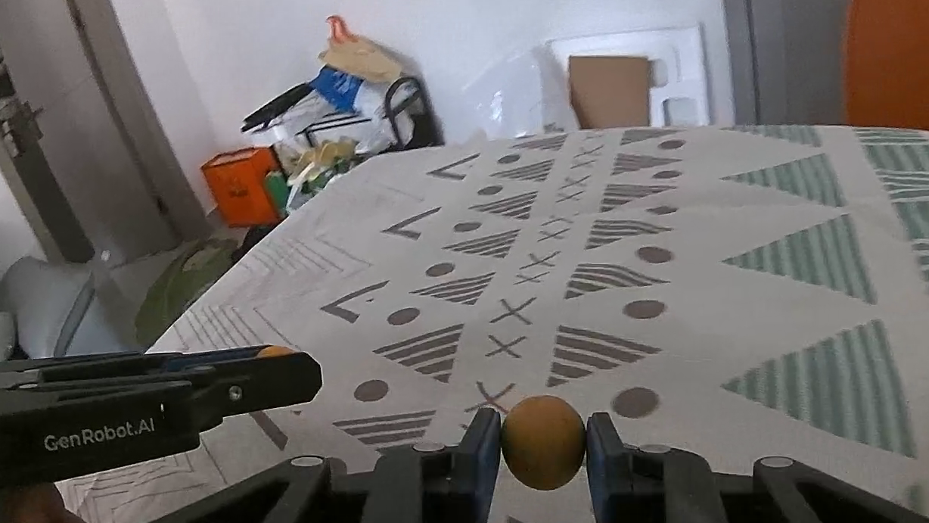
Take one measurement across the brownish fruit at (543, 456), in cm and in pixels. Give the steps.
Real size ≈ 2.2 cm
Endpoints: (543, 396), (543, 490)
Apparent size = 490 - 396 = 94 px
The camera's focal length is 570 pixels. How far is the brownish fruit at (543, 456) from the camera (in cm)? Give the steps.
Depth = focal length · real size / apparent size = 570 · 2.2 / 94 = 13.3 cm
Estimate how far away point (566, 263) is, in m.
0.300
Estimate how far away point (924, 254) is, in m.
0.242
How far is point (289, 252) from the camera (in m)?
0.404
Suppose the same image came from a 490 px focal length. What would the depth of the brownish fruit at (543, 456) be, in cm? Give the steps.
Depth = focal length · real size / apparent size = 490 · 2.2 / 94 = 11.5 cm
